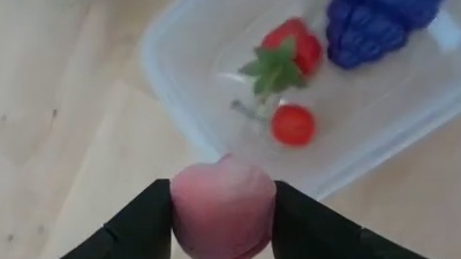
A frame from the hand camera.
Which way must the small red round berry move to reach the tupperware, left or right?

left

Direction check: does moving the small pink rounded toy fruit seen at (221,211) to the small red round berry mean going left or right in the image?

right

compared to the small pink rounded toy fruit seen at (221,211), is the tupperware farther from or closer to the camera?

farther

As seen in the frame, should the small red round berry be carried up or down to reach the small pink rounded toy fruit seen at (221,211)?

down

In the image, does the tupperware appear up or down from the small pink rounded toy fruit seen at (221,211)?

up

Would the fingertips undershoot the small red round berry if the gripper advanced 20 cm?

No.

